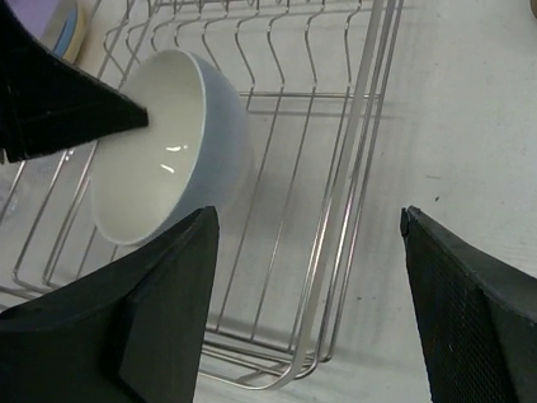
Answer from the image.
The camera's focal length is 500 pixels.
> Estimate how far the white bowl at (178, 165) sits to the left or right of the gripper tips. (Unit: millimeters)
Left 83mm
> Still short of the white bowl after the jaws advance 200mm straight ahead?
Nope
